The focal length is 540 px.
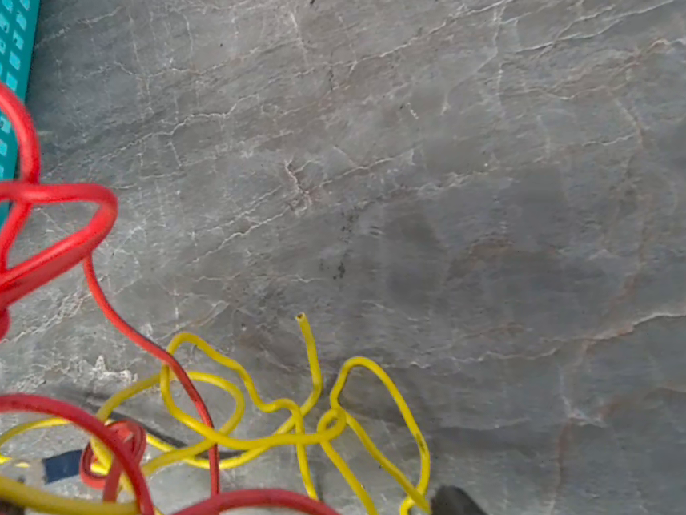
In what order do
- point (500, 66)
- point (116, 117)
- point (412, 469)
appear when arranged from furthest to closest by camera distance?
point (116, 117), point (500, 66), point (412, 469)

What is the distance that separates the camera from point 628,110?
8.18 inches

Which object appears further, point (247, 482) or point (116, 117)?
point (116, 117)

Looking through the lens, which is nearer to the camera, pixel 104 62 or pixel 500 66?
pixel 500 66

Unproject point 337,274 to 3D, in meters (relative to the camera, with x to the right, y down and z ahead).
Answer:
(-0.004, 0.005, 0.211)

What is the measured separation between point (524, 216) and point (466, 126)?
1.47 inches

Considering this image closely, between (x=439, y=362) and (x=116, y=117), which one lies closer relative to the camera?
(x=439, y=362)

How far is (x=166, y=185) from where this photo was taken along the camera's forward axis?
227 mm

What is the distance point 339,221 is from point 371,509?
3.74 inches

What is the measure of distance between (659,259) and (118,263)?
0.20 meters

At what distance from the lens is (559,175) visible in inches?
8.14

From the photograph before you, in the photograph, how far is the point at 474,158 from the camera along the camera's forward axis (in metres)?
0.21

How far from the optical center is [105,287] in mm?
222

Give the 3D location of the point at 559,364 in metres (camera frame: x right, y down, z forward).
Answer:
(0.067, 0.031, 0.196)

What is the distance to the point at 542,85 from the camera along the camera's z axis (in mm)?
213

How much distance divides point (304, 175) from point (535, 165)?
0.272 ft

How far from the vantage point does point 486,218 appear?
0.21m

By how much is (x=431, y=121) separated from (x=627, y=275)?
8.0 centimetres

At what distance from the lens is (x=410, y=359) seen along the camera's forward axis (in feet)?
0.66

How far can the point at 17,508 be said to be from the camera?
0.09 m

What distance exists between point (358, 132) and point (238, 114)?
0.174ft

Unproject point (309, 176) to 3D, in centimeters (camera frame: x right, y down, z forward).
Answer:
(-1.5, -3.1, 21.9)

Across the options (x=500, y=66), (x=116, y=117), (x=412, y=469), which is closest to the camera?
(x=412, y=469)
